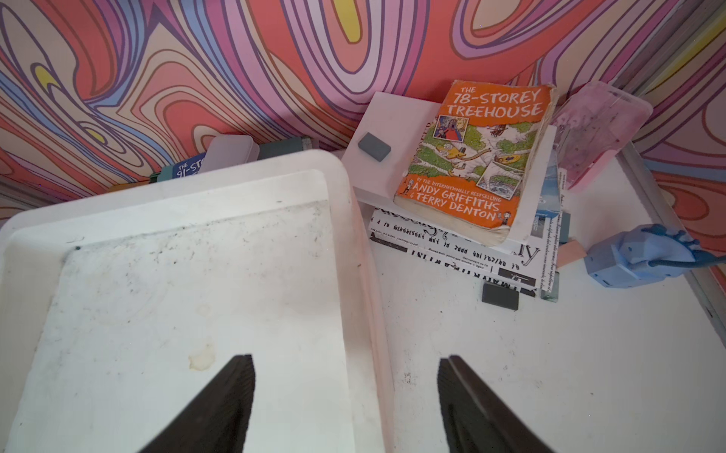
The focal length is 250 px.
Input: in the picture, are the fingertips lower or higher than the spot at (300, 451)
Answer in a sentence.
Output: The fingertips are higher in the picture.
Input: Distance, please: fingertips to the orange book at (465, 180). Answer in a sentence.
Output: The fingertips are 270 mm from the orange book at (465, 180).
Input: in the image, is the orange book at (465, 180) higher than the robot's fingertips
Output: Yes.
